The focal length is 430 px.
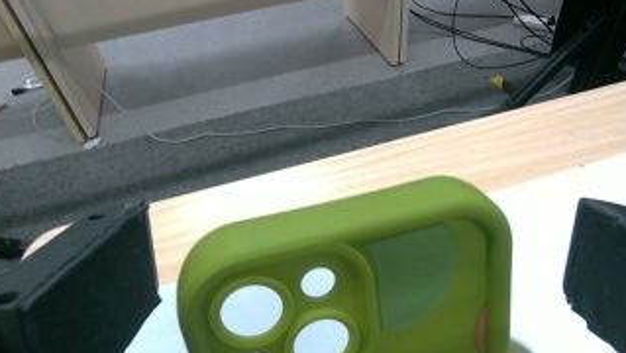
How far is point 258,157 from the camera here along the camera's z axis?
1.37m

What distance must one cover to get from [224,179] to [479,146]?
3.423ft

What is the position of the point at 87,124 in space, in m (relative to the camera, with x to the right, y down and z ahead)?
(-0.783, -0.181, 1.490)

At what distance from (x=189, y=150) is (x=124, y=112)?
15.81 inches

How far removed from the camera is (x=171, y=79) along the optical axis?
5.906ft

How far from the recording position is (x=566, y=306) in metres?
0.22

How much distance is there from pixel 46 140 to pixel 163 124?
0.42 m

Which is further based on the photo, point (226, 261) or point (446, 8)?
point (446, 8)

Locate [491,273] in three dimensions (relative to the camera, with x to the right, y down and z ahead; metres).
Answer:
(0.042, 0.023, 0.098)

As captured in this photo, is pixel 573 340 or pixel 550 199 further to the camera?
pixel 550 199

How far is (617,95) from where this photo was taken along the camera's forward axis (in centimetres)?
38.3

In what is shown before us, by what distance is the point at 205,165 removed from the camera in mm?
1362

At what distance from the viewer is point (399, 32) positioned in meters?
1.60

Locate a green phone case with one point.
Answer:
(356,308)

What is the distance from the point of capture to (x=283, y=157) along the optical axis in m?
1.36

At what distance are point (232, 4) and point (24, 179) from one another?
34.95 inches

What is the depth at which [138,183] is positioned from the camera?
4.350 ft
